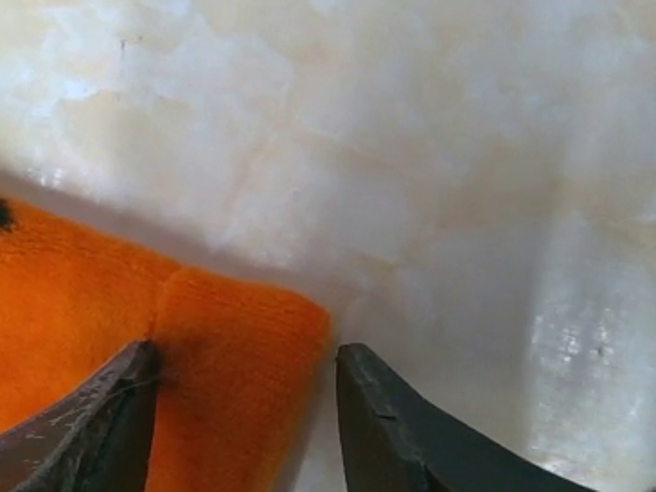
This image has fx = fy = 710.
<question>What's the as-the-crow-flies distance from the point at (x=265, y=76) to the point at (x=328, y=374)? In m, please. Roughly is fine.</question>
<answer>0.06 meters.</answer>
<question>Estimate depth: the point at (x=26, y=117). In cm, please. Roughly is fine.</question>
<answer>16 centimeters.</answer>
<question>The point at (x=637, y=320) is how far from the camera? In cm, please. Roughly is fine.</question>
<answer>14 centimeters.</answer>
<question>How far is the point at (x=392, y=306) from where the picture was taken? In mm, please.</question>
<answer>149 millimeters.</answer>
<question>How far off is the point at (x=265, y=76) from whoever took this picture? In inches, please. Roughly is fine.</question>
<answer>6 inches.</answer>
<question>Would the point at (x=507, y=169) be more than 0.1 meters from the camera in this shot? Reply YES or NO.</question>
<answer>YES.</answer>
